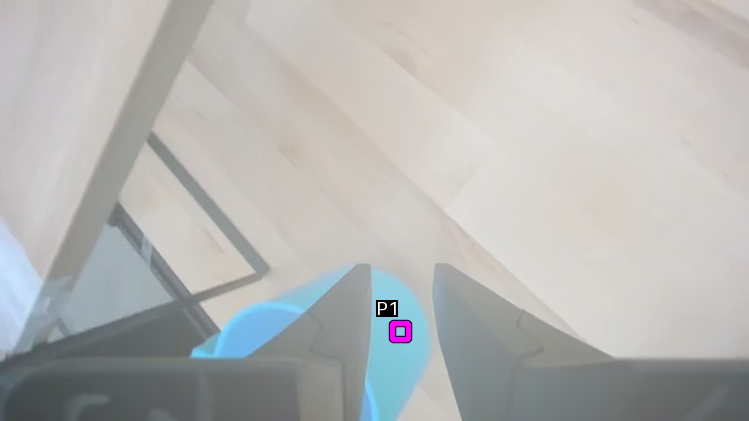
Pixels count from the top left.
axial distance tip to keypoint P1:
62 millimetres
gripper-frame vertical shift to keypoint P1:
down 67 millimetres
